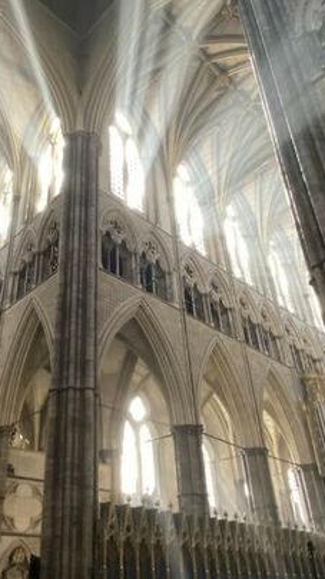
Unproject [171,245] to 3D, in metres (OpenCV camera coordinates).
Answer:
(0.26, -1.55, 19.08)

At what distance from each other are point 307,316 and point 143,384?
9797mm

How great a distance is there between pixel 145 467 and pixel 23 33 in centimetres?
1588

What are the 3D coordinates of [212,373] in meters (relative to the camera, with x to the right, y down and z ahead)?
(1.88, 3.25, 20.39)

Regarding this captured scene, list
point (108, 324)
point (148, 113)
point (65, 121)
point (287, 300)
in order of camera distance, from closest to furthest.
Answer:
point (108, 324), point (65, 121), point (148, 113), point (287, 300)

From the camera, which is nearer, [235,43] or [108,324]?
[108,324]

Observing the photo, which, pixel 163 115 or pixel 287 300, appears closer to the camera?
pixel 163 115

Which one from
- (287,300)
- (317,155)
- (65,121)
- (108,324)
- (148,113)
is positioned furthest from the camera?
(287,300)

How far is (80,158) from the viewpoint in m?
16.4

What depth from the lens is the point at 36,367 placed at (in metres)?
17.2

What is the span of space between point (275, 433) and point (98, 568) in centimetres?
1633

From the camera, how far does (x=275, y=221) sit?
1109 inches

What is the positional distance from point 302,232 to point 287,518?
49.8 feet

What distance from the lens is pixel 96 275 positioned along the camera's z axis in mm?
14479

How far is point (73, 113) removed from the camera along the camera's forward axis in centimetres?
1783

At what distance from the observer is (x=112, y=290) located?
15.2 metres

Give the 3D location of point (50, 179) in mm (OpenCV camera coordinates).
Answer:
(-4033, -3902, 18674)

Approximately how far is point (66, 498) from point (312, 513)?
12103mm

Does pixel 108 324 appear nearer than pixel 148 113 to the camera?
Yes

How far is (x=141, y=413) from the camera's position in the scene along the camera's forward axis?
21.3 meters

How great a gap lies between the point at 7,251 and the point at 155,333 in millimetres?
6246

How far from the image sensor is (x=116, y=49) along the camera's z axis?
18.5 metres

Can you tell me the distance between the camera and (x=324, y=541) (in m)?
16.2
